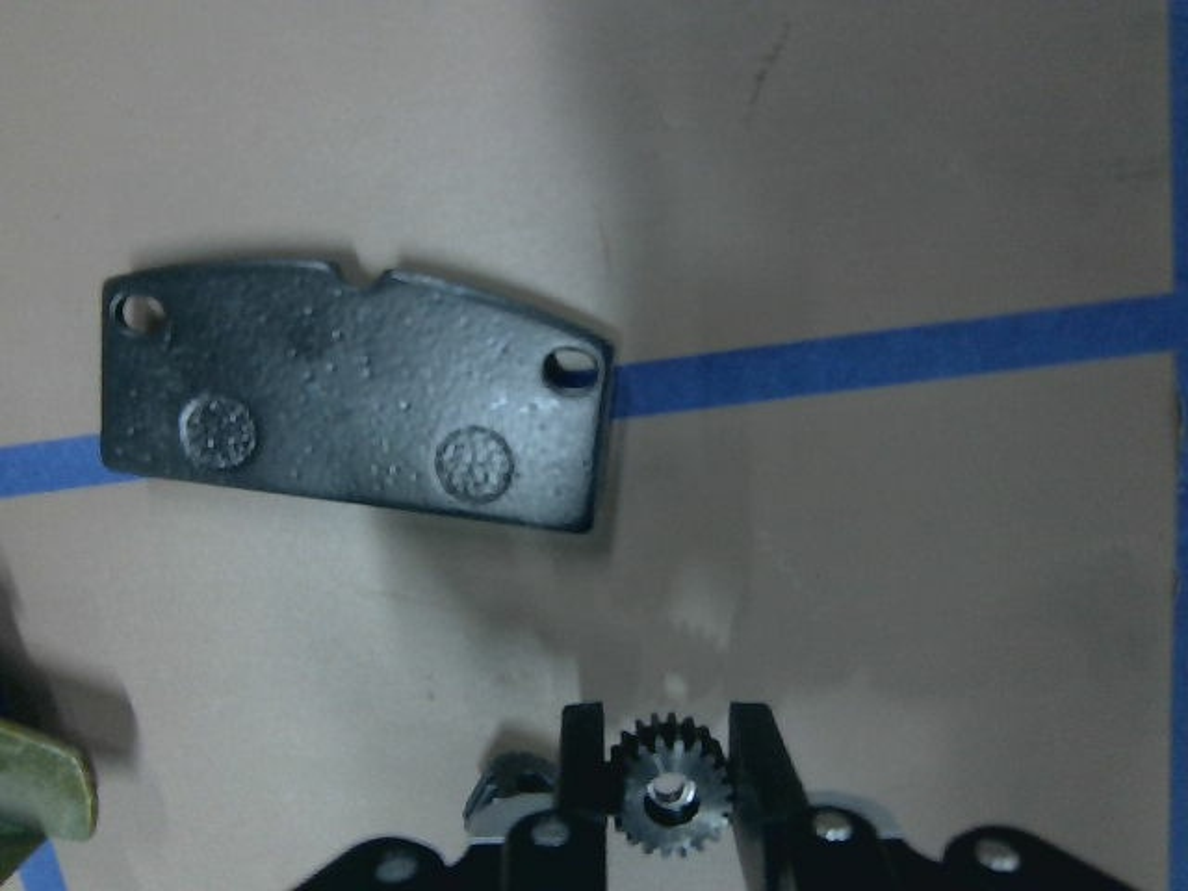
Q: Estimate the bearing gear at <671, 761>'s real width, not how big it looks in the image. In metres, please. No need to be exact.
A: 0.02
